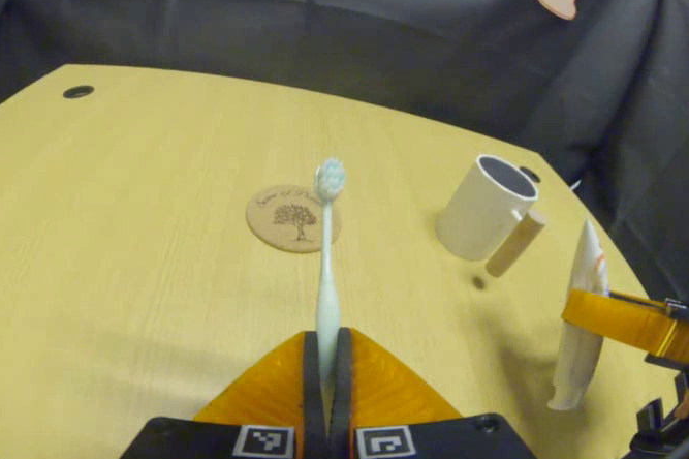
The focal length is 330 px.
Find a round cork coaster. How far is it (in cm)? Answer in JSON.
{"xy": [289, 217], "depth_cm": 34.4}
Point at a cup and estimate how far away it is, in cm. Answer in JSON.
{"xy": [482, 206], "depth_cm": 32.5}
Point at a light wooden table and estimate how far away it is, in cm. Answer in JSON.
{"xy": [80, 255], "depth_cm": 22.9}
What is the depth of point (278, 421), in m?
0.076
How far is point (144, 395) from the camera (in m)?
0.162
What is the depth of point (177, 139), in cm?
42.3
